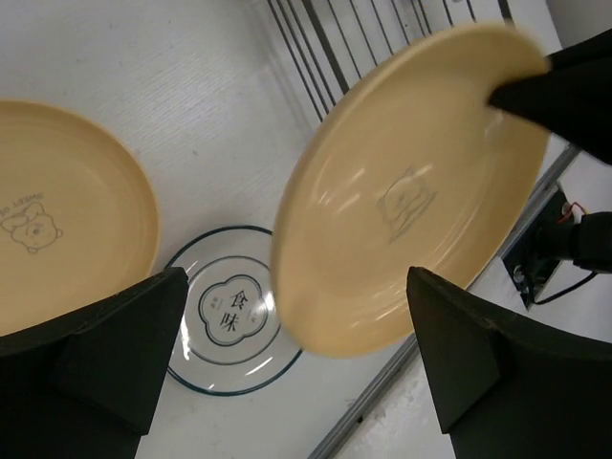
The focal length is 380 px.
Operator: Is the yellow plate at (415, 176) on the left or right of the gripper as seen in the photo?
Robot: right
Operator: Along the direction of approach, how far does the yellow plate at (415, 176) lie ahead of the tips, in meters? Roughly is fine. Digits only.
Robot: 0.08
